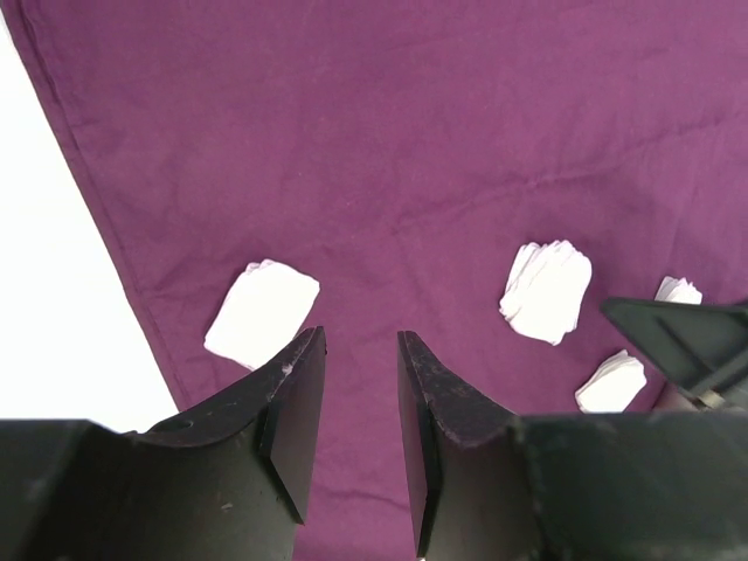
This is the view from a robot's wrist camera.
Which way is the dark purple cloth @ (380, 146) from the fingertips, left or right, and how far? Right 0.3 in
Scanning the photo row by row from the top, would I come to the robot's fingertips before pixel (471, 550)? Yes
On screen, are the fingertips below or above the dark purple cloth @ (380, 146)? Below
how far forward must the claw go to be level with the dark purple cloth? Roughly 8.0 in
